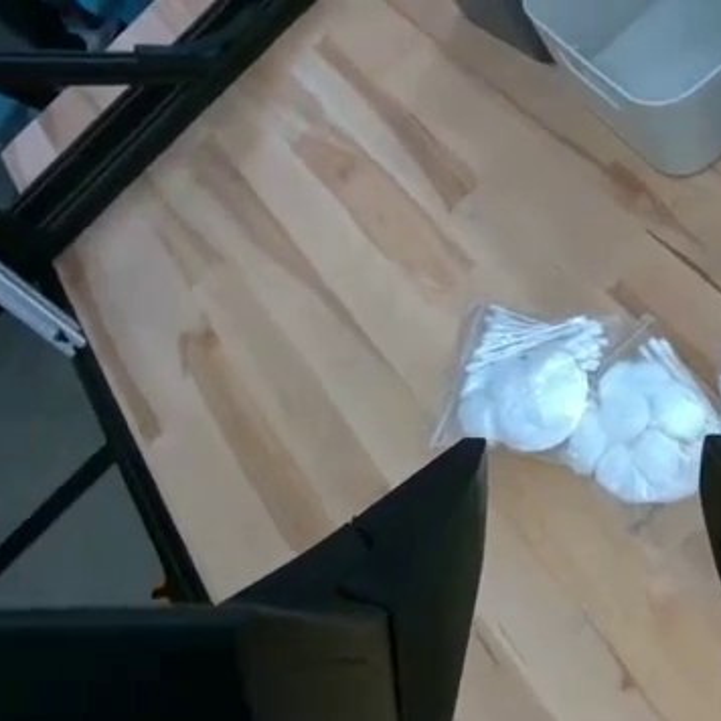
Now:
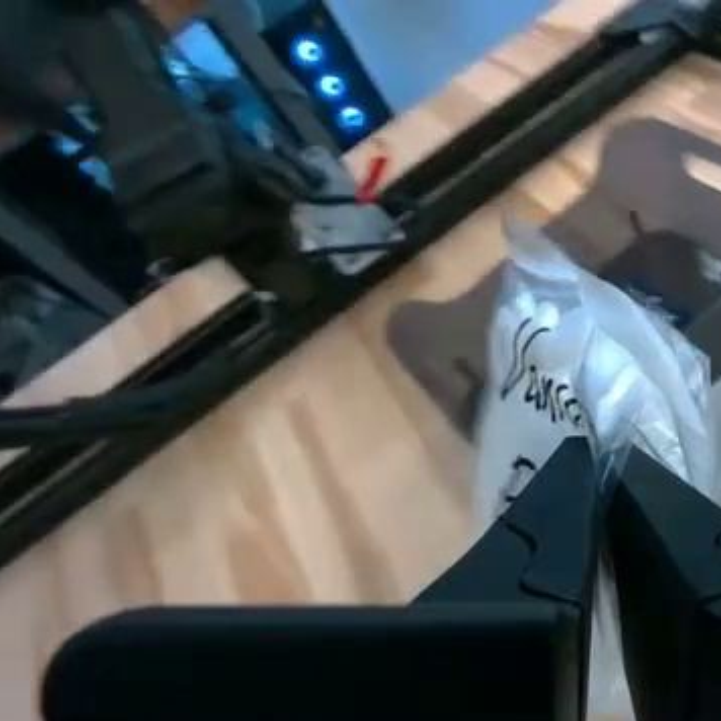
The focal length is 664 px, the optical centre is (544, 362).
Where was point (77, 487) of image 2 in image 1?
[156, 133]
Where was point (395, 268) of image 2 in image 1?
out of view
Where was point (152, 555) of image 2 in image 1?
[235, 167]
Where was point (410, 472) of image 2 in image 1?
[429, 64]
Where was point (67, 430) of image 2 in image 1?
[143, 72]
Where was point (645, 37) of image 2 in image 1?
out of view
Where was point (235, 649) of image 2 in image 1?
on the gripper
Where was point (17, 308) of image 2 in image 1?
out of view
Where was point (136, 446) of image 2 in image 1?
[196, 96]
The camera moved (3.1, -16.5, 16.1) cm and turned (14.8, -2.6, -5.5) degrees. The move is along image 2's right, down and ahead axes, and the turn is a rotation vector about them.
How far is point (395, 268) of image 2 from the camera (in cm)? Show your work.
In image 1: out of view, so can't triangulate
Depth by eye ≈ 50.3 cm
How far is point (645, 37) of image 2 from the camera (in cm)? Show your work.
In image 1: out of view, so can't triangulate
Depth by eye ≈ 53.7 cm
